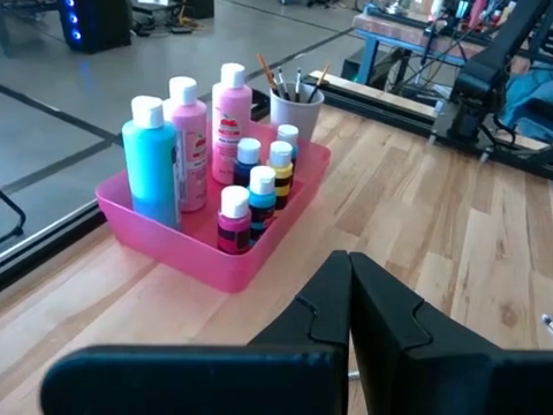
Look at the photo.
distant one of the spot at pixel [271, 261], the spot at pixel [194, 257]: The spot at pixel [271, 261].
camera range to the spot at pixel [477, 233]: 522 millimetres.
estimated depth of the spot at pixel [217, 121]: 494 millimetres.
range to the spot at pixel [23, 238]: 1561 millimetres.
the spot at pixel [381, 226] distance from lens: 513 millimetres.
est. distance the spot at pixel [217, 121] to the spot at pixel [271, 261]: 194 millimetres.
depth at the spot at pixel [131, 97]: 2693 millimetres.
